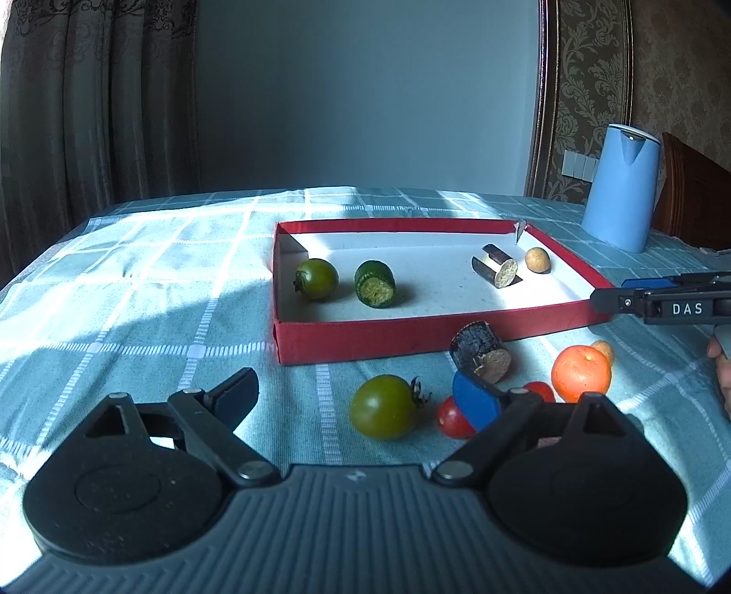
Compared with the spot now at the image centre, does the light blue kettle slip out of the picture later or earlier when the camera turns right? Later
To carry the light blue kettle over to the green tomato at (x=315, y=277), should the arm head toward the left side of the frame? Yes
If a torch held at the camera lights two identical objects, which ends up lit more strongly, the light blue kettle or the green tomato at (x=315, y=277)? The green tomato
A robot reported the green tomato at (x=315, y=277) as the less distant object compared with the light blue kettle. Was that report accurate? Yes
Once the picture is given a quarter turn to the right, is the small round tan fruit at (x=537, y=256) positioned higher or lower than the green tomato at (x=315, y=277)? Lower
